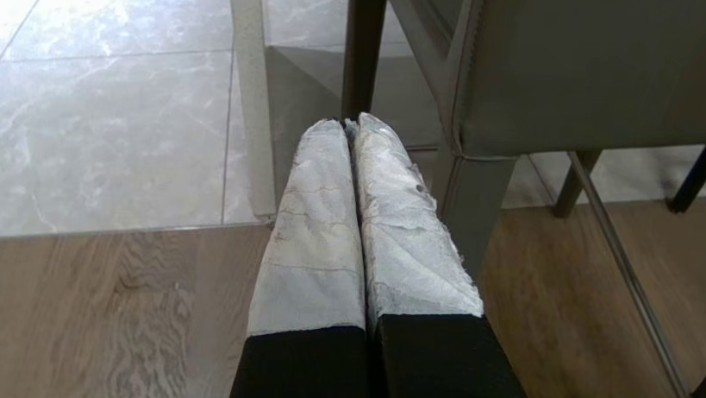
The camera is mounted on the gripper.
The camera sees the surface at (118, 15) at a depth of 150.7 centimeters.
Along the optical axis, the surface at (153, 310) is offset behind the surface at (684, 35) by 56.8 centimeters.
The range from the camera to the surface at (138, 237) is 95.5 centimeters.
The surface at (214, 153) has a depth from the camera of 112.3 centimeters.
